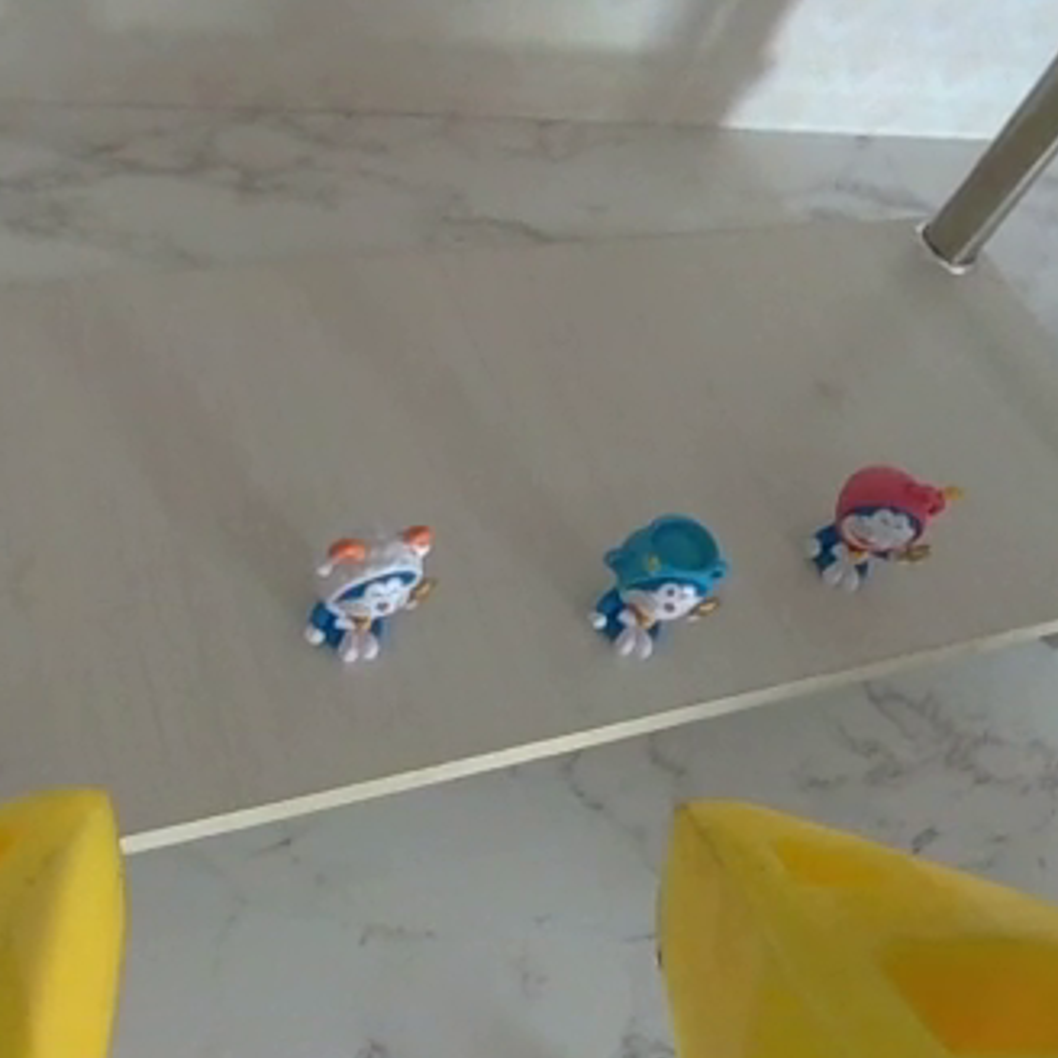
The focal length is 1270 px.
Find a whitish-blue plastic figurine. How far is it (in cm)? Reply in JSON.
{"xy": [666, 562], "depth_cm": 37.2}
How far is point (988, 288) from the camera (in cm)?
55.8
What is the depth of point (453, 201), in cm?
60.7
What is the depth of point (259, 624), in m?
0.379
